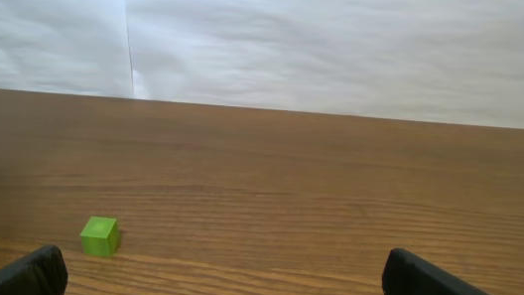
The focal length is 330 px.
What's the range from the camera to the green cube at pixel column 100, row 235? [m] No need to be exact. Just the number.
0.30
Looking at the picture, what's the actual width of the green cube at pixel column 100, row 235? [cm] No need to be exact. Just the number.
4
